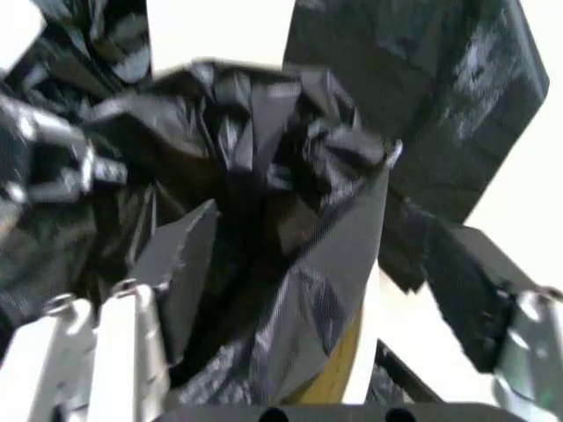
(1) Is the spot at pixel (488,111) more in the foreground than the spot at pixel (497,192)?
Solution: Yes
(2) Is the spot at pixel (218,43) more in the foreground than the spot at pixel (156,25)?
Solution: Yes
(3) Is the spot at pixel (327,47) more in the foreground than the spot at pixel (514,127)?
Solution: No
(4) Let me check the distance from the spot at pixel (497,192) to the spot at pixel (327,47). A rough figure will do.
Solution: Around 0.27 m
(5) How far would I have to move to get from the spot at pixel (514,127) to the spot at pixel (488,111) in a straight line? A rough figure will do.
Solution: Around 0.03 m
